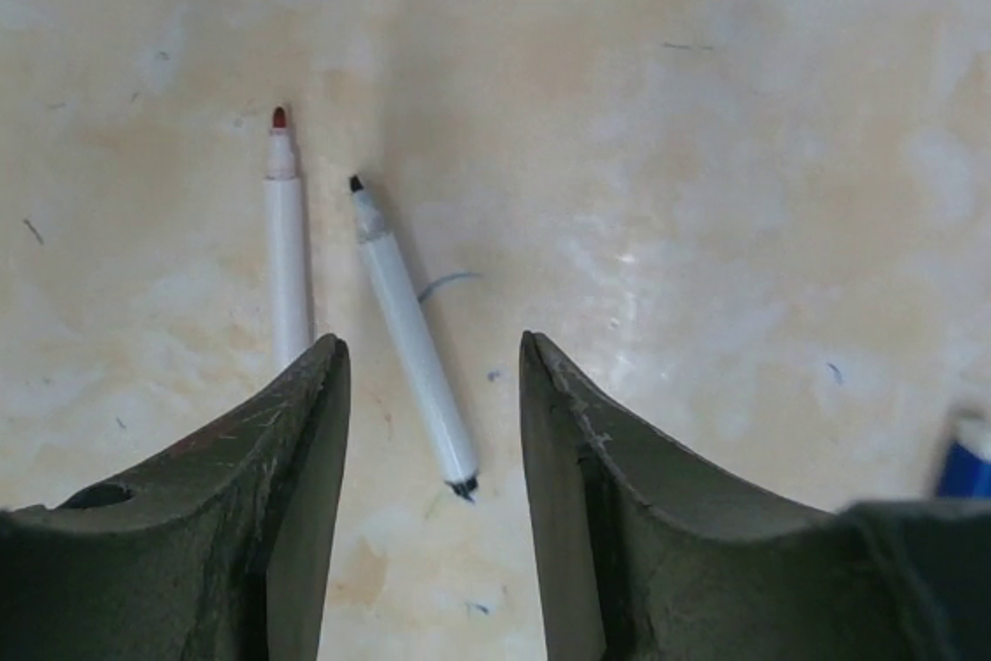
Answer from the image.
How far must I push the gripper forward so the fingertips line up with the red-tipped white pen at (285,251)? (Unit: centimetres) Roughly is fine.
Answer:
~4 cm
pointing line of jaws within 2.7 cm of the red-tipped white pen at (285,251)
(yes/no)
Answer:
No
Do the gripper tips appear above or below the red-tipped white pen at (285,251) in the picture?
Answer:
Below
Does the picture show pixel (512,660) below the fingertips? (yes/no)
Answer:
Yes
